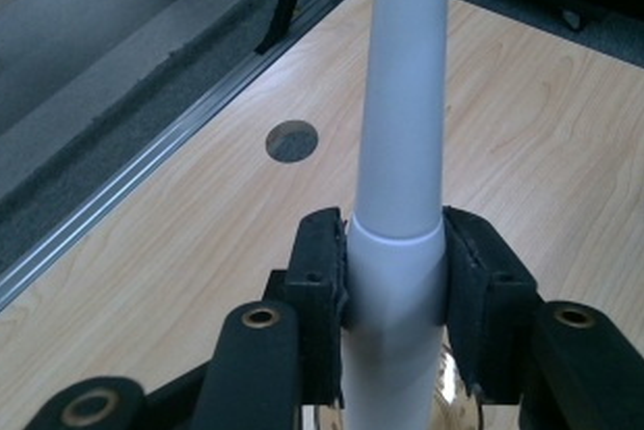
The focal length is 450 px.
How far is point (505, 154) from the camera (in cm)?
38.2
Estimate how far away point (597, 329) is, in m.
0.07
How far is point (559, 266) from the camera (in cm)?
33.1
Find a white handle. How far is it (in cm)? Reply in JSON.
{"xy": [399, 273], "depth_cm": 9.0}
